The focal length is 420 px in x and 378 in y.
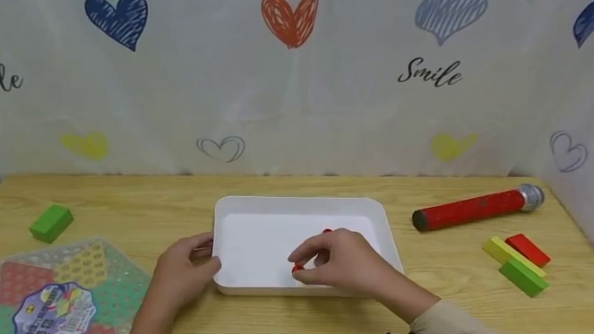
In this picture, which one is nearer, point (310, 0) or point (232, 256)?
point (310, 0)

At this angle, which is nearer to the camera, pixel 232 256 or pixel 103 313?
pixel 103 313

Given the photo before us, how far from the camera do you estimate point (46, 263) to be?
1.824ft

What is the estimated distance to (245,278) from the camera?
571 millimetres

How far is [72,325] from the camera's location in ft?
1.551

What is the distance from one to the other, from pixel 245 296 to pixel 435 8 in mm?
480

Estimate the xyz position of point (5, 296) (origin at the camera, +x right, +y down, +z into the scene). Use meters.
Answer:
(-0.394, 0.192, 0.500)

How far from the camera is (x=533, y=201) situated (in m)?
0.756

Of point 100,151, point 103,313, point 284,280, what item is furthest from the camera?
point 100,151

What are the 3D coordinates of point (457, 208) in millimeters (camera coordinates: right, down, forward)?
(263, 79, 723)

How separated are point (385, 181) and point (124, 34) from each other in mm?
514

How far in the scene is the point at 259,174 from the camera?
2.530ft

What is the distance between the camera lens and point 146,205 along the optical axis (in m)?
0.692

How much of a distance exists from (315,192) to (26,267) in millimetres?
483

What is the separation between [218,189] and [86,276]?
285 mm

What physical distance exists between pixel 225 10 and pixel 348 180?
396 mm

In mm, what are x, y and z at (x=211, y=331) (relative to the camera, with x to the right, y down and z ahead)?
(-112, 243, 518)

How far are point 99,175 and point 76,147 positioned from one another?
8.1cm

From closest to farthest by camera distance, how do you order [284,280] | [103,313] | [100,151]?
[103,313]
[284,280]
[100,151]

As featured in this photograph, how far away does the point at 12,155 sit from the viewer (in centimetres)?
65.6

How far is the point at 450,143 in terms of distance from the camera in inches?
30.23

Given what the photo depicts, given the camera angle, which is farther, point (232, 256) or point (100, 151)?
point (100, 151)

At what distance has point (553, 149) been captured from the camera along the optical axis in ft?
2.699
